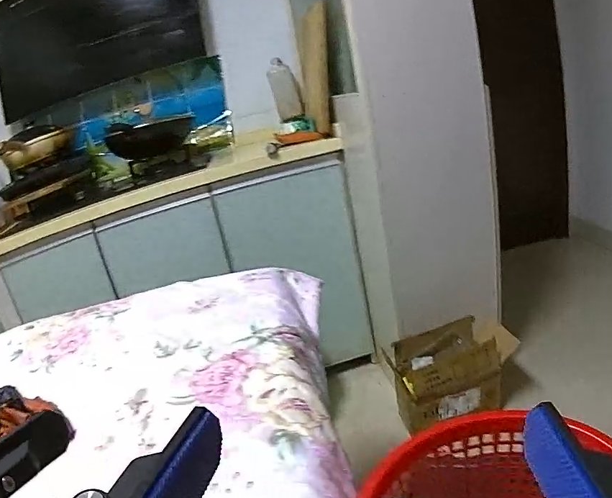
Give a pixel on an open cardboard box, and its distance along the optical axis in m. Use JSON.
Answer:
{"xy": [449, 372], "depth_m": 1.011}

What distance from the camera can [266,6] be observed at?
157.1 cm

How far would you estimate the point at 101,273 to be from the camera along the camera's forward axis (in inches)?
47.44

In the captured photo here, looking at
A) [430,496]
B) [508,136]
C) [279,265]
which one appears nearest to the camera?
[430,496]

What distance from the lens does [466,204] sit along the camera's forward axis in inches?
41.73

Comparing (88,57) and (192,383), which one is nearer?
(192,383)

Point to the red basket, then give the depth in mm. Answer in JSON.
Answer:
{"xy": [377, 494], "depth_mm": 260}

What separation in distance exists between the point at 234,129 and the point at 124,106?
462 millimetres

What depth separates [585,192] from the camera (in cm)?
201.4

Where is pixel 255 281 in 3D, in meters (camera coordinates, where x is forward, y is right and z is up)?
(0.613, -0.070, -0.043)

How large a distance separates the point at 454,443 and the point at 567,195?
90.32 inches

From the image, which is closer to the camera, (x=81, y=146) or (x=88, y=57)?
(x=88, y=57)

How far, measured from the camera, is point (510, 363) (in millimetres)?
1308

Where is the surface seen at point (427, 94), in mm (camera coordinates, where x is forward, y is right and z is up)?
(962, 270, 365)

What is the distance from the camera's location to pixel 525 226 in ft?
7.00

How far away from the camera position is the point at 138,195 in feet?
3.88

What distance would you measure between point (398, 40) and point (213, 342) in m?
0.79

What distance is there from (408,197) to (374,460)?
0.69m

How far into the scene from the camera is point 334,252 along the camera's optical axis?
4.365 ft
